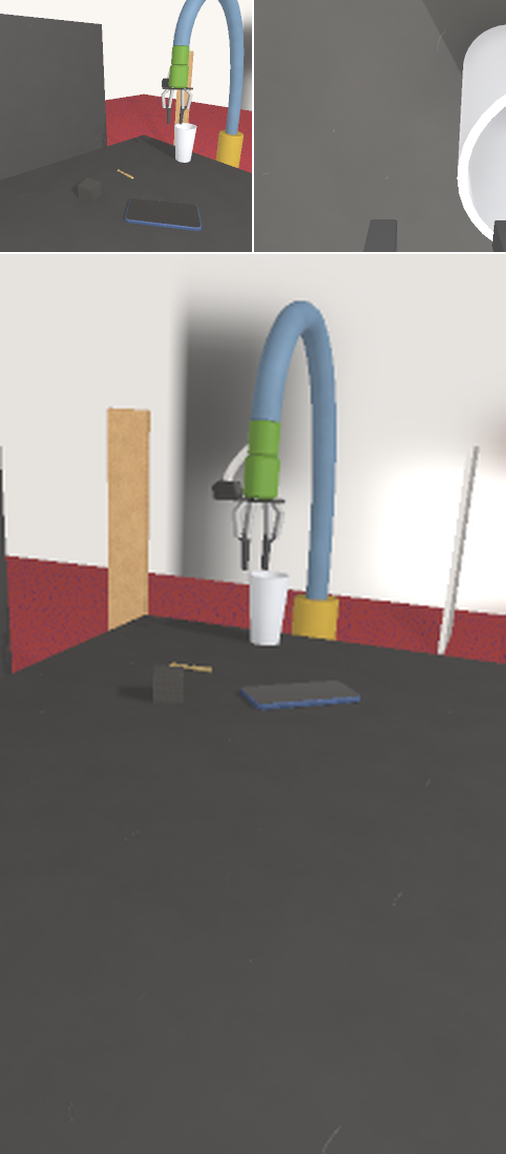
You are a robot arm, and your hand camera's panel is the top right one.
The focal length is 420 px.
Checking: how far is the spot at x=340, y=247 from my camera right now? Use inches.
It's roughly 11 in from the lens.
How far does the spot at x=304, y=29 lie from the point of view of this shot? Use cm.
23 cm from the camera.
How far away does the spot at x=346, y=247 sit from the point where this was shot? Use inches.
Close to 11 in.
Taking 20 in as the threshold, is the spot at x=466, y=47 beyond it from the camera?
No
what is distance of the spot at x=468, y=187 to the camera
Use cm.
It's roughly 13 cm from the lens.
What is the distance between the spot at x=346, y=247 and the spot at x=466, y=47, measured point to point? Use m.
~0.16 m
